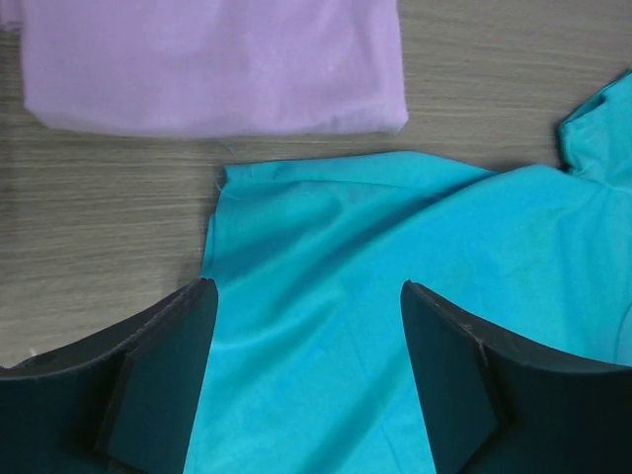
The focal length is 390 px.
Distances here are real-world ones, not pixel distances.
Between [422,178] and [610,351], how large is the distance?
0.335 meters

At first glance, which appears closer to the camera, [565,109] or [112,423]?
[112,423]

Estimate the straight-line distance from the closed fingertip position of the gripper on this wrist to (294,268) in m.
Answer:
0.133

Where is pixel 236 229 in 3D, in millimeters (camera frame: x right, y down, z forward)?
(-54, -6, 261)

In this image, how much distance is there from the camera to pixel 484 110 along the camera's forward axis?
1.133 ft

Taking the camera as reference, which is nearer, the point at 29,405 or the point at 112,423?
the point at 29,405

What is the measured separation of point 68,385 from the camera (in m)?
0.058

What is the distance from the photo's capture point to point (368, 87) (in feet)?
0.880

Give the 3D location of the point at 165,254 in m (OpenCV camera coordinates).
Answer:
(-0.099, 0.010, 0.253)

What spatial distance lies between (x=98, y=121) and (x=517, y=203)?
0.342 meters

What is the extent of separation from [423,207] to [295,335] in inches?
5.72

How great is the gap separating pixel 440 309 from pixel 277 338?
196 millimetres

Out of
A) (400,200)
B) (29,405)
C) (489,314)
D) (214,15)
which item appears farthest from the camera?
(489,314)

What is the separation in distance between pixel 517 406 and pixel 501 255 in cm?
32.7

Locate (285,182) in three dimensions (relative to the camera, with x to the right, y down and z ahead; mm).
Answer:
(-22, -40, 273)

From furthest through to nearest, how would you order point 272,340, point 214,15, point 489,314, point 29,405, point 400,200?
point 489,314
point 400,200
point 272,340
point 214,15
point 29,405

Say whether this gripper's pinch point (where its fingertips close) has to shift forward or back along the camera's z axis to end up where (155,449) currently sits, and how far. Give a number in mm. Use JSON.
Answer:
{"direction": "back", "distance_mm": 58}

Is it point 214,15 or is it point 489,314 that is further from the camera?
point 489,314

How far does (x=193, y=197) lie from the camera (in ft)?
0.843

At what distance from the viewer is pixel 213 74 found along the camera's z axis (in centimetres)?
23.2

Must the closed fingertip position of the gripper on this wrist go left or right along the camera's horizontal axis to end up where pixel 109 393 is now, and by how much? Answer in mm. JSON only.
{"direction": "left", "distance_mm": 35}

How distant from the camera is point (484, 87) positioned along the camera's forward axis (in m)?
0.344

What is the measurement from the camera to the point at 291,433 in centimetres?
29.6

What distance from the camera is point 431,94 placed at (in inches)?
12.71

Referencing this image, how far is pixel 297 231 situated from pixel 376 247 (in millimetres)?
69

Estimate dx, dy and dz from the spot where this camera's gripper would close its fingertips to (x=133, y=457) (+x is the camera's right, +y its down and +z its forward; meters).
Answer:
(-0.035, 0.028, -0.068)

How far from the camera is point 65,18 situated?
0.193 m
